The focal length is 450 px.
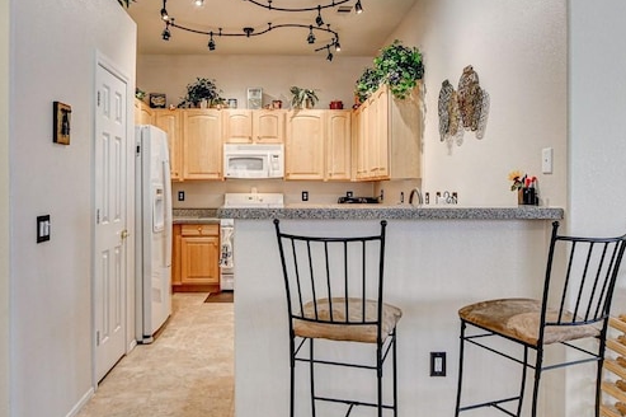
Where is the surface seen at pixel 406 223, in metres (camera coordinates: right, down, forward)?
(0.46, 0.07, 2.23)

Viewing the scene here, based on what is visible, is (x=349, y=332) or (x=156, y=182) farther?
(x=156, y=182)

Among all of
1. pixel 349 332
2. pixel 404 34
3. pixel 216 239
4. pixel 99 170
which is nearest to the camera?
pixel 349 332

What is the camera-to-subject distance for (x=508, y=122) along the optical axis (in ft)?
8.80

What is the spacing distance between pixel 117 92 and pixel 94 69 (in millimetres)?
453

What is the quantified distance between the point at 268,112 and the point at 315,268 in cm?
381

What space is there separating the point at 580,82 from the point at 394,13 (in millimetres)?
2711

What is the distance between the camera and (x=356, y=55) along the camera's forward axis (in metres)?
5.87

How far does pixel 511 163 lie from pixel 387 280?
1063mm

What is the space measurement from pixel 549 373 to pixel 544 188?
2.98ft

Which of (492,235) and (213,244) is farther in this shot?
(213,244)

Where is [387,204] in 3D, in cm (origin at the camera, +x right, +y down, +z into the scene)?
(86, -5, 528)

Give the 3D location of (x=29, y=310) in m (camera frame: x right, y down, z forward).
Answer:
(-1.25, 0.45, 1.94)

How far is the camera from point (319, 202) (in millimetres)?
6071

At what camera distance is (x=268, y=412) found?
7.23 feet

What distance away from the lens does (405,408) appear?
7.48 feet

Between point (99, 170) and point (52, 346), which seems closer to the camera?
point (52, 346)

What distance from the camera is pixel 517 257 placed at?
7.56ft

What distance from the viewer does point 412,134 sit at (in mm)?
4166

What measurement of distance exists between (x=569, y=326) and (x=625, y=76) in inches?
47.9

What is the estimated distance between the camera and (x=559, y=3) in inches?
86.1

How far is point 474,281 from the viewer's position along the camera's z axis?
2.30m

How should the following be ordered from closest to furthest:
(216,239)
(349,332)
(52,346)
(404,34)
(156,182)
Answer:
(349,332)
(52,346)
(156,182)
(404,34)
(216,239)
